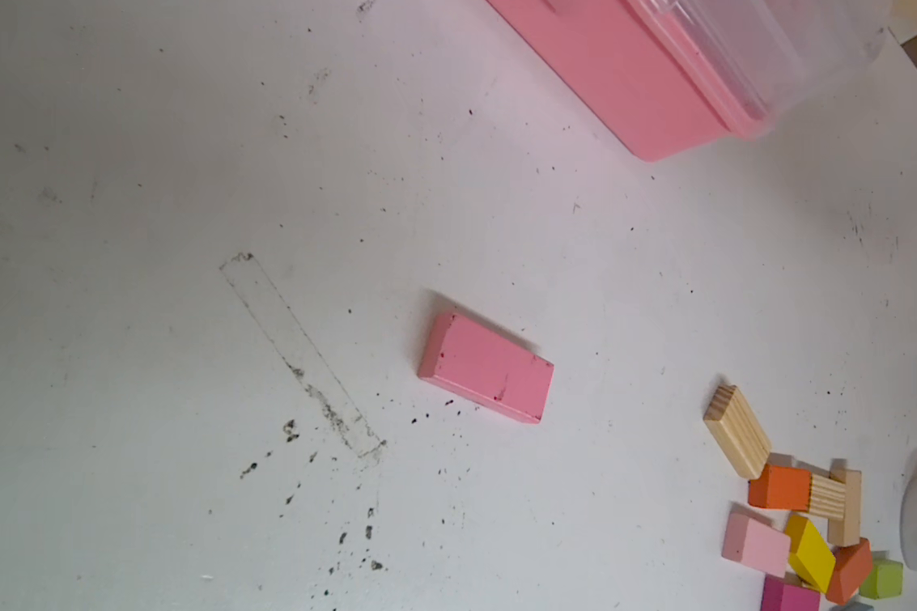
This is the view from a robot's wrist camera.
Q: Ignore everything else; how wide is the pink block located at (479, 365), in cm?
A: I'd say 3.0 cm.
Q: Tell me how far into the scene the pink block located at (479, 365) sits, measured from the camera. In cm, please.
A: About 23.4 cm.
